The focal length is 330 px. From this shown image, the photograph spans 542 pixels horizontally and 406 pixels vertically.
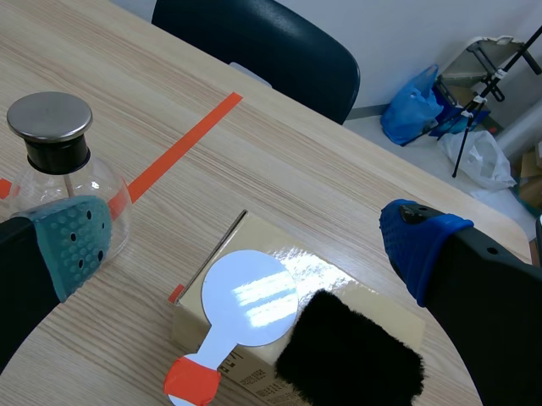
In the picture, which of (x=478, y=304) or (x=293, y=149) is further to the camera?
(x=293, y=149)

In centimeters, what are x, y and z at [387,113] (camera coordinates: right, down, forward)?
(62.1, -48.8, 184.5)

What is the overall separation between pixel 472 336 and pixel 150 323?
0.996 feet

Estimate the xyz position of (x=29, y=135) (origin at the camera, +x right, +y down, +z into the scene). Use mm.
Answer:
(-158, -42, 209)

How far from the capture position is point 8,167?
36.5 cm

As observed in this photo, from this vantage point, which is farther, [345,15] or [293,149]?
[345,15]

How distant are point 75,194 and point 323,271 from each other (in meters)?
0.206

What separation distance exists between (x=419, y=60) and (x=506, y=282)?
6.306ft

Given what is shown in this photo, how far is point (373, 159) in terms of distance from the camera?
54.7 cm

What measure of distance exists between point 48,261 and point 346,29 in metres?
1.460

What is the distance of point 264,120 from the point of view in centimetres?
52.9

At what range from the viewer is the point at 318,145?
0.529m

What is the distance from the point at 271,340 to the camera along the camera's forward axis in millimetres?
229

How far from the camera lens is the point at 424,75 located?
1.751 m

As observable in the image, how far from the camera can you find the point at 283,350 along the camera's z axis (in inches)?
8.97

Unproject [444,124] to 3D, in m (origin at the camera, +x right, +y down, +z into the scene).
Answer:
(0.945, -0.430, 1.851)

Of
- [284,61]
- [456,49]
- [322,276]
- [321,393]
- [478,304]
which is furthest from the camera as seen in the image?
[456,49]

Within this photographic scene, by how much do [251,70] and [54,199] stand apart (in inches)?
18.29

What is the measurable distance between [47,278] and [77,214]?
2.0cm

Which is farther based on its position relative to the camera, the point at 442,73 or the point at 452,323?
the point at 442,73

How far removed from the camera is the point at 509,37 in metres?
1.769

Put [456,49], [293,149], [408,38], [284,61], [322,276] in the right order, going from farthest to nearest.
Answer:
1. [456,49]
2. [408,38]
3. [284,61]
4. [293,149]
5. [322,276]

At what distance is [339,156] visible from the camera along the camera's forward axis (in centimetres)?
52.7
